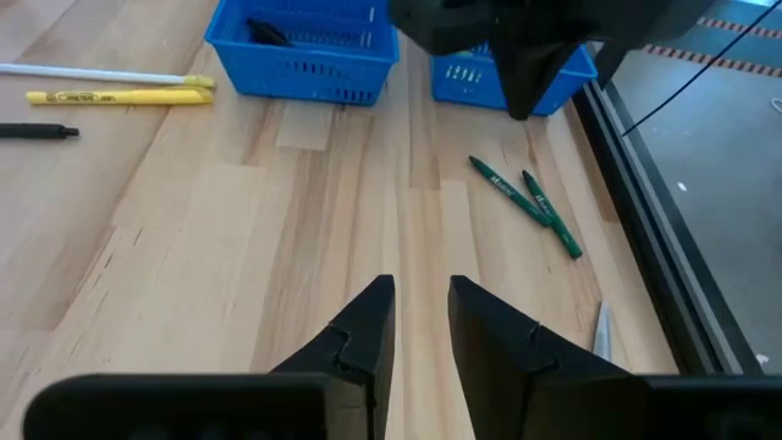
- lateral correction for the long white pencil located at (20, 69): Left.
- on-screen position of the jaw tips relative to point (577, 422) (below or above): Above.
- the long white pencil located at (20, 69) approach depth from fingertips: 0.255 m.
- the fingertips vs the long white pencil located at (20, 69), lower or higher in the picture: Lower.
